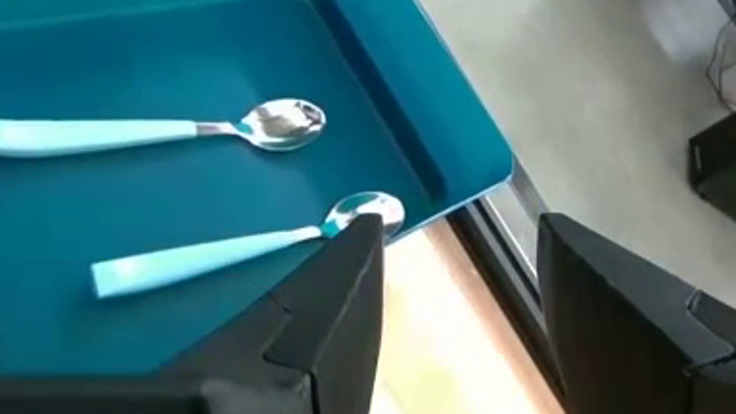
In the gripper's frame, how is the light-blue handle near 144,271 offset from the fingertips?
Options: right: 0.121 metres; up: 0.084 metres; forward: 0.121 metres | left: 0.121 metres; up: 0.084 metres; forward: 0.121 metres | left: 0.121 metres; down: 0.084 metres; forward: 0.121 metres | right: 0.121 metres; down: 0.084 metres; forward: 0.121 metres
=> left: 0.121 metres; down: 0.084 metres; forward: 0.121 metres
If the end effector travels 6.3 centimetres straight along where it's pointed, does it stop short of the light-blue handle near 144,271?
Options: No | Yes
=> Yes
